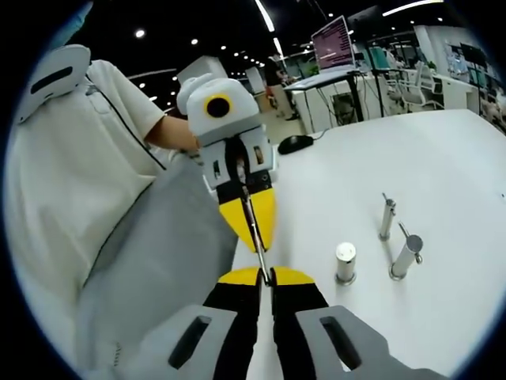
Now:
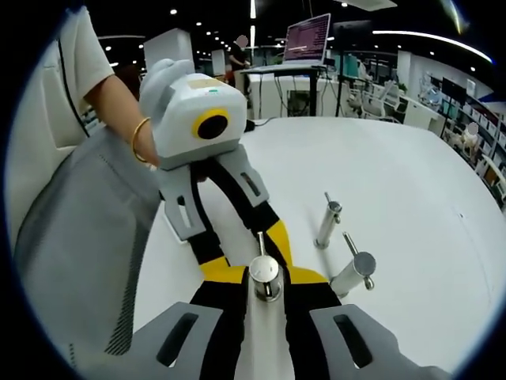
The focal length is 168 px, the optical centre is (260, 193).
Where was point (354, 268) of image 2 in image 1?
[407, 248]
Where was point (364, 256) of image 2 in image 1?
[413, 238]
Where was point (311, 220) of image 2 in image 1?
[374, 218]
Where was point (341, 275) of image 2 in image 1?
[399, 258]
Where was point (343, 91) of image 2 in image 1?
[381, 85]
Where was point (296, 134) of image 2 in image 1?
[351, 142]
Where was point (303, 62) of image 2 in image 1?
[338, 68]
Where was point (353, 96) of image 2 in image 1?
[392, 87]
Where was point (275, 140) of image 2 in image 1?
[333, 151]
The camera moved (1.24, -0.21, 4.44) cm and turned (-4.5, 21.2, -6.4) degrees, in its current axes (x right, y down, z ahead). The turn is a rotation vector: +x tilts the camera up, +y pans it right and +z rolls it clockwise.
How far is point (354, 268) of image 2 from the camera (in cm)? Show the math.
Same point in image 1: (407, 248)
Lens distortion: too large to triangulate
Depth by eye ≈ 9.3 cm
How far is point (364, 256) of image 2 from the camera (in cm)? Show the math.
Same point in image 1: (413, 238)
Lens distortion: too large to triangulate
Depth by eye ≈ 9.6 cm
